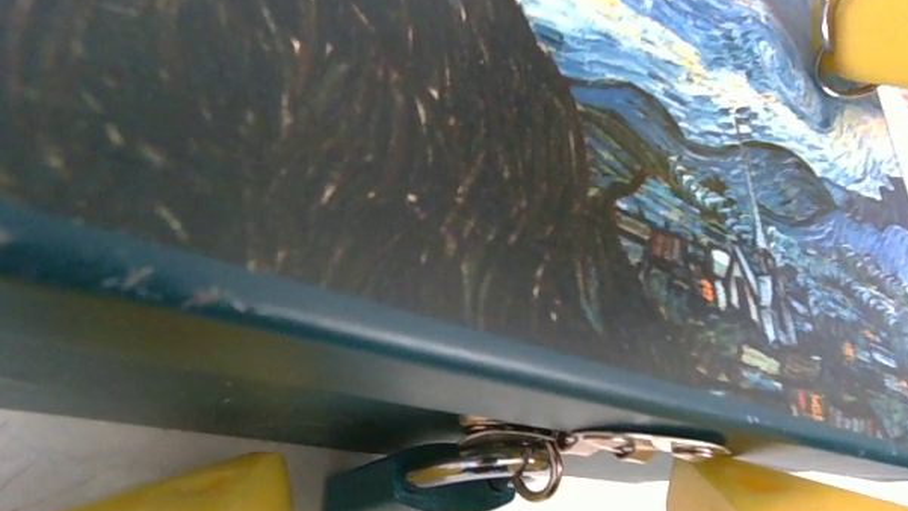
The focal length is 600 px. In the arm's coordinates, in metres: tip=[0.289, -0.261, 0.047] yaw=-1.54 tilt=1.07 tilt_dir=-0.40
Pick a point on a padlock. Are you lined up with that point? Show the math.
Padlock: pixel (416, 489)
Spot straight below the gripper: (479, 485)
Offset right in the picture ≈ -0.011 m
Offset up in the picture ≈ -0.002 m
Picture right, in the arm's axes = (cos(yaw), sin(yaw)) = (cos(-1.54), sin(-1.54)) = (0.031, -1.000)
Picture up, in the arm's axes = (-sin(yaw), cos(yaw)) = (1.000, 0.031)
Move = offset right × picture right + offset up × picture up = -0.011 × (0.031, -1.000) + (-0.002) × (1.000, 0.031) = (-0.002, 0.011) m
Target = tip + move = (0.289, -0.261) + (-0.002, 0.011) = (0.287, -0.250) m
Length of the move = √((-0.002)² + 0.011²) = 0.011 m
Lined up (within 0.02 m)? 0.011 < 0.02, so yes
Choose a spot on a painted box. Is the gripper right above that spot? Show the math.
Painted box: pixel (378, 123)
Spot straight below the gripper: (479, 485)
Offset right in the picture ≈ -0.044 m
Offset up in the picture ≈ 0.019 m
Picture right, in the arm's axes = (cos(yaw), sin(yaw)) = (cos(-1.54), sin(-1.54)) = (0.031, -1.000)
Picture up, in the arm's axes = (-sin(yaw), cos(yaw)) = (1.000, 0.031)
Move = offset right × picture right + offset up × picture up = -0.044 × (0.031, -1.000) + 0.019 × (1.000, 0.031) = (0.018, 0.045) m
Target = tip + move = (0.289, -0.261) + (0.018, 0.045) = (0.307, -0.216) m
Length of the move = √(0.018² + 0.045²) = 0.048 m
Lined up (within 0.02 m)? 0.048 ≥ 0.02, so no
